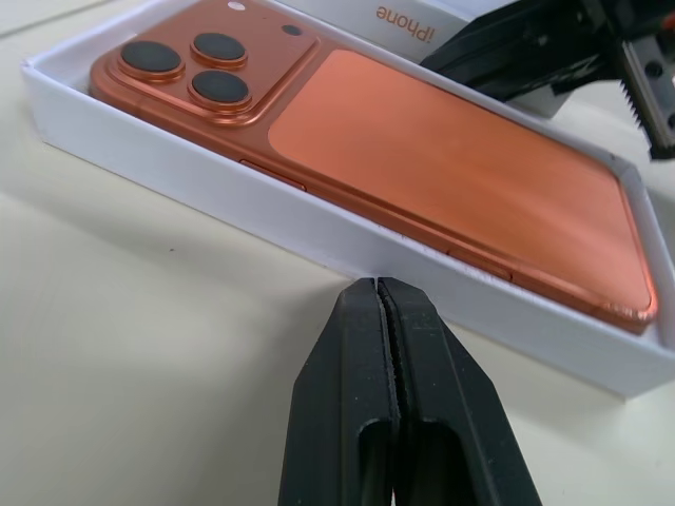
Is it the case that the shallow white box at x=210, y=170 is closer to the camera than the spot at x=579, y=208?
Yes.

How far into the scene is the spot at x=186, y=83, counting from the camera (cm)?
10.2 cm.

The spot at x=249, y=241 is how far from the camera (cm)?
10.7 cm.

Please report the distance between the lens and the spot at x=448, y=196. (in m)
0.105 m.

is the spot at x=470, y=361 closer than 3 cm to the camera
No.

